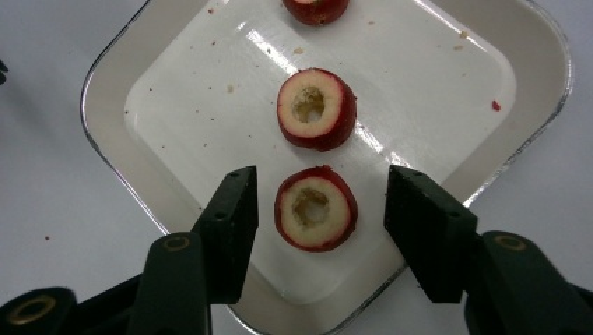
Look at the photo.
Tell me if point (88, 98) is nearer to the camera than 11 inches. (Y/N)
Y.
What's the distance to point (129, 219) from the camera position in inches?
5.7 inches.
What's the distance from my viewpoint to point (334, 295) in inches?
4.6 inches.
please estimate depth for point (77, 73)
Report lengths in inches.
6.3 inches.
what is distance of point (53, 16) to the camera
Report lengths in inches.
6.6 inches.
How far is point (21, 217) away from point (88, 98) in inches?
3.1 inches.
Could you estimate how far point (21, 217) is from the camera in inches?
6.1 inches.
